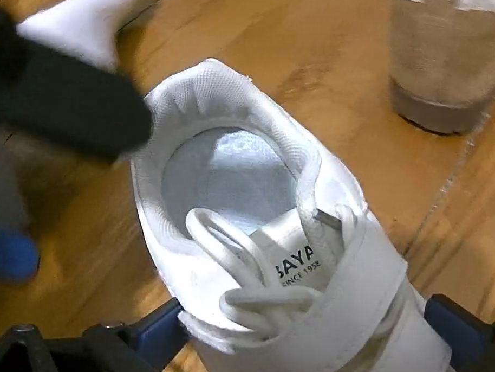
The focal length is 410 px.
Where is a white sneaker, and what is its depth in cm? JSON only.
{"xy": [297, 351], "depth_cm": 9.8}
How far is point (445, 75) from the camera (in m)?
0.246
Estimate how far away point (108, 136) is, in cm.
7.9
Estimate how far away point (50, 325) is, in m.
0.227
